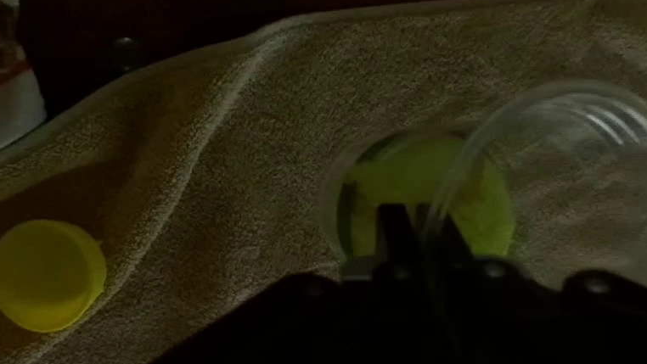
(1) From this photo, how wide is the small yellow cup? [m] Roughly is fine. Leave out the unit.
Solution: 0.06
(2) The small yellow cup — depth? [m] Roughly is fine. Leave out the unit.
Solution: 0.34
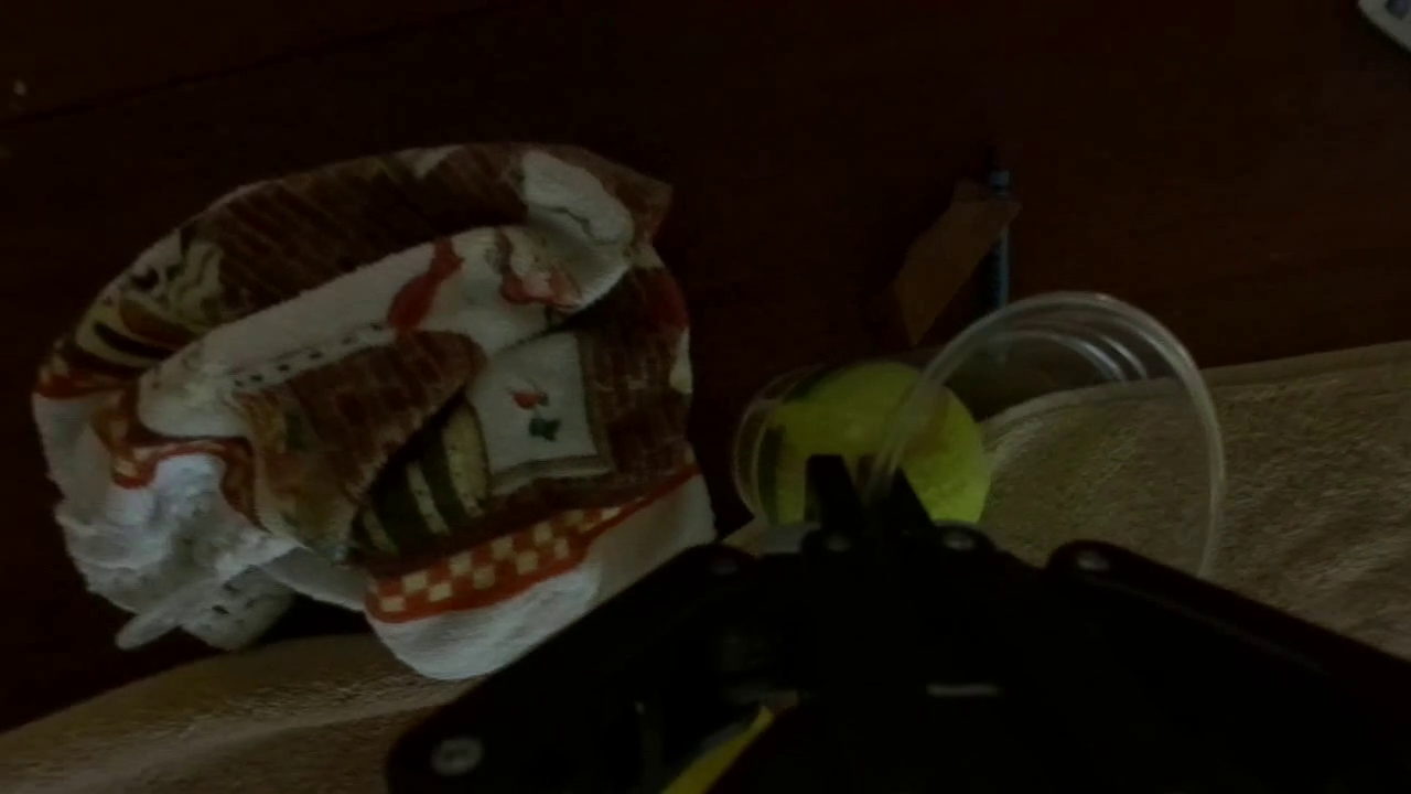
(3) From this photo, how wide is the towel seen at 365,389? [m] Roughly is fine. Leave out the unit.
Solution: 0.16
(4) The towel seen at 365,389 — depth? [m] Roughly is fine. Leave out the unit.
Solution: 0.22
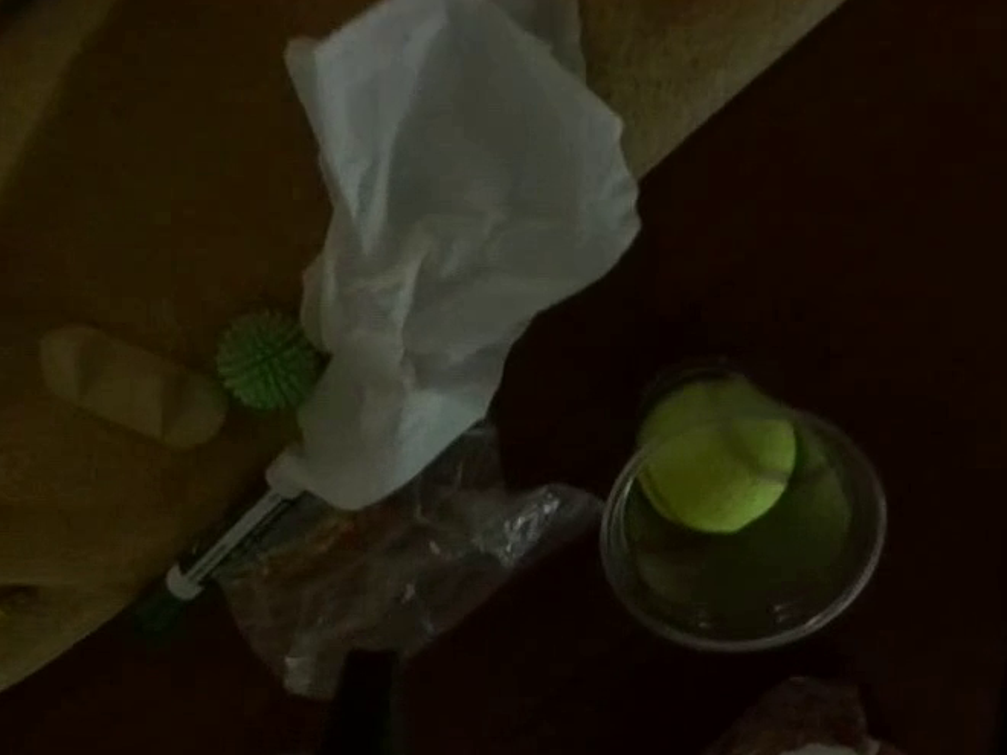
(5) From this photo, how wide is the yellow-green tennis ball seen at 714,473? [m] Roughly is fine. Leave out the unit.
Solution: 0.05
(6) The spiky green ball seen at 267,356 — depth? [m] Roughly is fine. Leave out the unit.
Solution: 0.43
